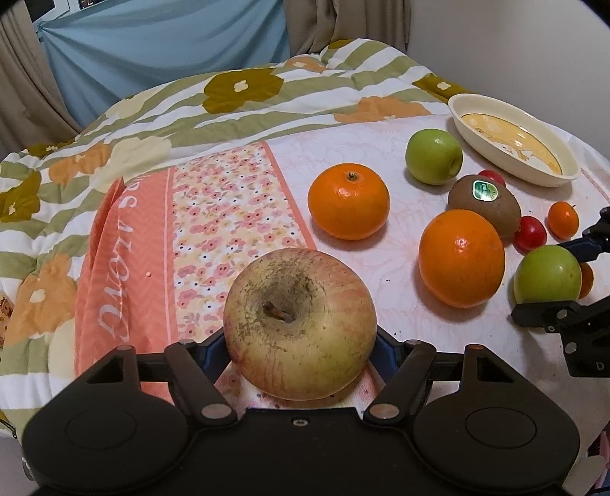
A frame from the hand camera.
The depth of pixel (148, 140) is 26.5 inches.
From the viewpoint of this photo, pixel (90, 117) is 39.5 inches away.
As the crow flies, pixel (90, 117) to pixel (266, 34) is 38.8 inches.
